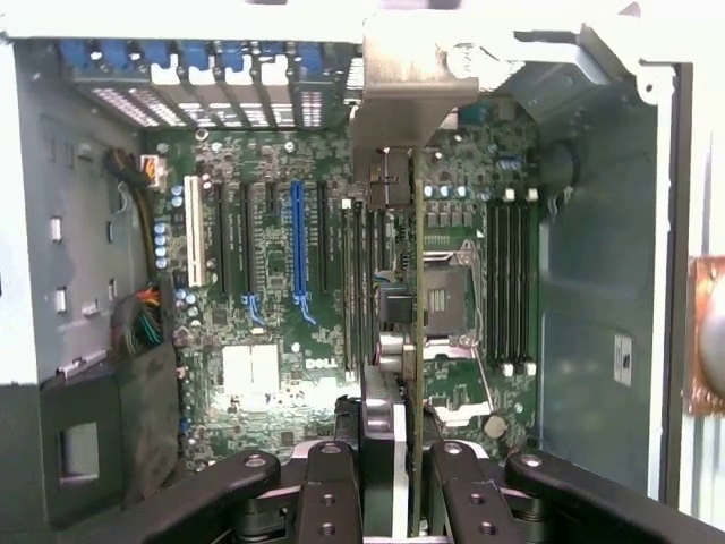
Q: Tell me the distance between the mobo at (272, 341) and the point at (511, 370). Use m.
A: 0.201 m
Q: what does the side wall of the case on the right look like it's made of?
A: grey sheet metal
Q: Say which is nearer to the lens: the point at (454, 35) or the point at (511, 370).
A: The point at (454, 35)
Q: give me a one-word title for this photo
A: hardware
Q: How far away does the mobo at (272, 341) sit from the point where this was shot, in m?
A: 0.368 m
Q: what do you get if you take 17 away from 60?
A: 43
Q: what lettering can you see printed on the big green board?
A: it has the word dell printed on it in white letters.
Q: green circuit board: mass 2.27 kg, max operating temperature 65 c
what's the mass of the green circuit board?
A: 2.27 kg
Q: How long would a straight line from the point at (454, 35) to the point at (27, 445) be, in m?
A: 0.290 m
